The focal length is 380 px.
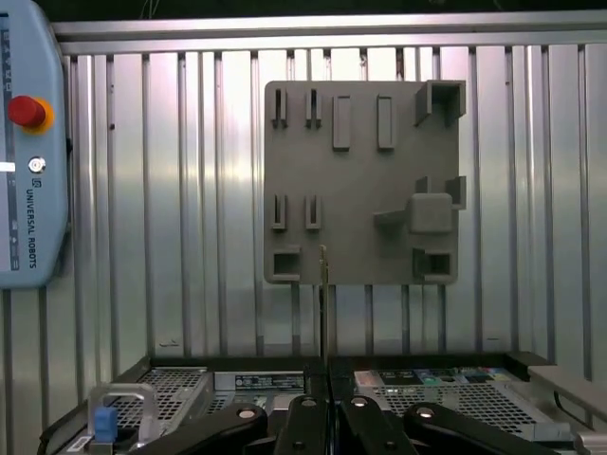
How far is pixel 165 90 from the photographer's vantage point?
40.9 cm

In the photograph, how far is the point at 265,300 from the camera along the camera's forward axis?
1.338 ft

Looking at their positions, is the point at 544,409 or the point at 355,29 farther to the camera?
the point at 355,29

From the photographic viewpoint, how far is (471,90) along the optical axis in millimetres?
409

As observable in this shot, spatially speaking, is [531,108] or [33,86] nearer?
[33,86]

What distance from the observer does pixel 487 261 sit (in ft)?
1.33

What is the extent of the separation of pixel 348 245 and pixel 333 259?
0.070 ft

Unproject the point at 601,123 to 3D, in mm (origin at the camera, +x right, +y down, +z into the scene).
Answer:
(328, -120, 406)

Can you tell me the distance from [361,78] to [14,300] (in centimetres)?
45.2

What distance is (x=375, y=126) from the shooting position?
399mm

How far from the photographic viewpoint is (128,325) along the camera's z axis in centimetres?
40.8

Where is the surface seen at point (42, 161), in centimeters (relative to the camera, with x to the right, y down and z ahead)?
(-26.1, -7.2, 37.4)

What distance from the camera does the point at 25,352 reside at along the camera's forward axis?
1.332 ft

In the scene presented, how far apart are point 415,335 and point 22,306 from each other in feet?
1.41

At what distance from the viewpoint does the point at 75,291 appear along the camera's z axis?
408 millimetres

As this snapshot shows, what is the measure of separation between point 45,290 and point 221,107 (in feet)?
0.91

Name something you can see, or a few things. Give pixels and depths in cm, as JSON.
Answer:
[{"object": "red button", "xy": [27, 113], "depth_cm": 35.6}, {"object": "plate", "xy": [360, 181], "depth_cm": 40.0}, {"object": "ribbed table", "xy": [172, 285], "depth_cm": 40.8}]

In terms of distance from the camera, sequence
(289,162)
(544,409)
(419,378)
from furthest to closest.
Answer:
(289,162), (419,378), (544,409)
